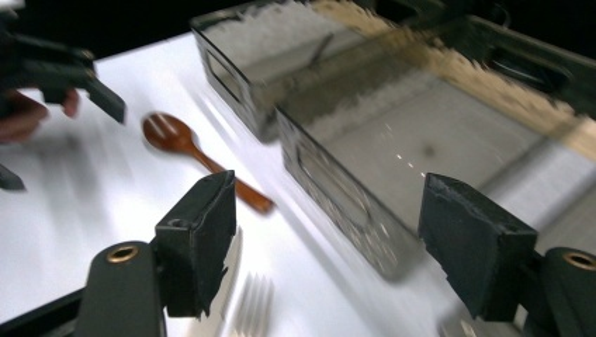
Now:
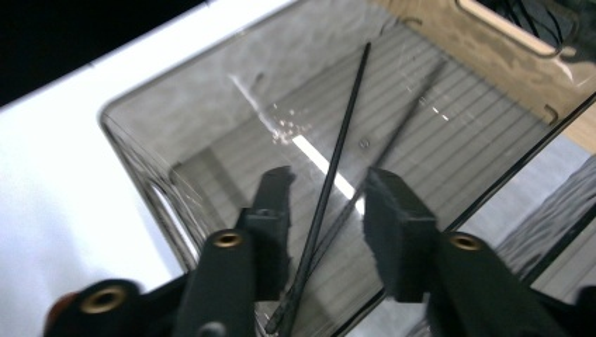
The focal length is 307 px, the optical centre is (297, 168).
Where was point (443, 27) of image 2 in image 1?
[370, 28]
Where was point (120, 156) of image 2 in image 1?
[199, 34]
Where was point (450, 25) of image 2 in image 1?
[373, 27]
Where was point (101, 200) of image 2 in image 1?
[169, 91]
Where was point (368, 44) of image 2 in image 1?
[328, 35]
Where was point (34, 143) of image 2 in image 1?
[132, 70]
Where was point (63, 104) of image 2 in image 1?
[150, 55]
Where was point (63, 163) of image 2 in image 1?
[148, 77]
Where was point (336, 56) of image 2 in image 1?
[309, 38]
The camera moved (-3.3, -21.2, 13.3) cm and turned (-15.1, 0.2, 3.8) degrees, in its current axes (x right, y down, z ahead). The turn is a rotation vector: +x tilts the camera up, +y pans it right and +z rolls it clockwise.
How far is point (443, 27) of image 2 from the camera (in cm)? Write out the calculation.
Same point in image 1: (370, 28)
Lens distortion: small
Without the rotation = (370, 28) rotated by (15.1, -0.2, -3.8) degrees = (368, -92)
Parallax in y = -92 - 27 = -119 px
Pixels from centre = -92 - 168 = -260 px
Depth = (focal length × move down - pixels from centre × move ahead) / parallax = (307 × (-21.2) - (-260) × 13.3) / (-119) = (-6508.4 - (-3458)) / (-119) = -3050.4 / (-119) = 25.6 cm
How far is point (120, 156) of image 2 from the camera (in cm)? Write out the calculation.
Same point in image 1: (199, 34)
Lens distortion: small
Without the rotation = (199, 34) rotated by (15.1, -0.2, -3.8) degrees = (168, -69)
Parallax in y = -69 - 156 = -225 px
Pixels from centre = -69 - 168 = -237 px
Depth = (focal length × move down - pixels from centre × move ahead) / parallax = (307 × (-21.2) - (-237) × 13.3) / (-225) = (-6508.4 - (-3152.1)) / (-225) = -3356.3 / (-225) = 14.9 cm
